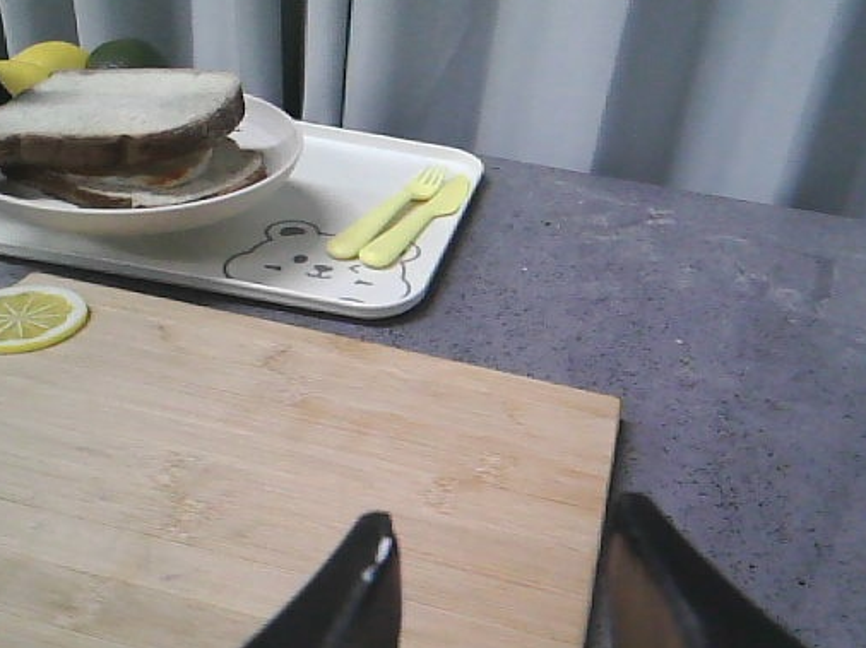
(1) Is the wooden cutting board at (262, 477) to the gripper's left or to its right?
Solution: Left
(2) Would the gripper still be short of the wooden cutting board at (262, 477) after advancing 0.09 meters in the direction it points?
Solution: Yes
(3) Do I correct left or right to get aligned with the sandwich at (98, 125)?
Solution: Left
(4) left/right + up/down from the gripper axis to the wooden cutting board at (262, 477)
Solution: 0.101 meters left; 0.107 meters down
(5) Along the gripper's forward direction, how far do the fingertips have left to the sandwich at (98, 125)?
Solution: About 0.378 meters
